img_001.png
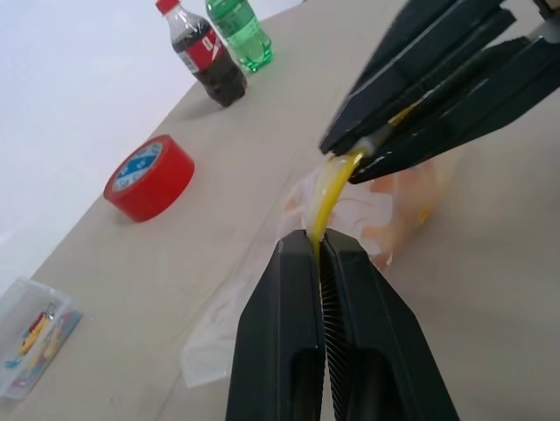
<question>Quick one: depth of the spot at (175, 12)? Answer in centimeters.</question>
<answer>About 43.5 centimeters.</answer>
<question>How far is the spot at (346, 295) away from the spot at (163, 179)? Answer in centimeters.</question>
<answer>About 38.4 centimeters.</answer>
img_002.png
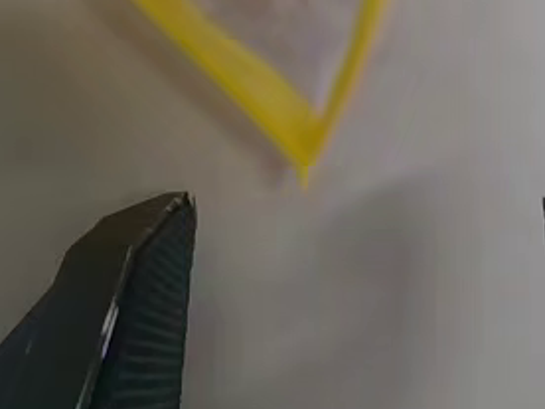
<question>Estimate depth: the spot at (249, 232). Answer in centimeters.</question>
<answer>About 11.5 centimeters.</answer>
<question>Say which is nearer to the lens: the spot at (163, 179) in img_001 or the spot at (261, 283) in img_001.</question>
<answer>The spot at (261, 283) in img_001.</answer>
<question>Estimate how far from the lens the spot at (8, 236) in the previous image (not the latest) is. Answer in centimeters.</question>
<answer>About 61.5 centimeters.</answer>
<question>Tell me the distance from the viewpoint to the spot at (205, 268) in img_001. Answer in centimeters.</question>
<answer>About 30.5 centimeters.</answer>
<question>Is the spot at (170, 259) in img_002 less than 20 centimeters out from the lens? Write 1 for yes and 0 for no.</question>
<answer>1</answer>
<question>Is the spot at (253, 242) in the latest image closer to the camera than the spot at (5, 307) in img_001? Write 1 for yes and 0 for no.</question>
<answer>1</answer>
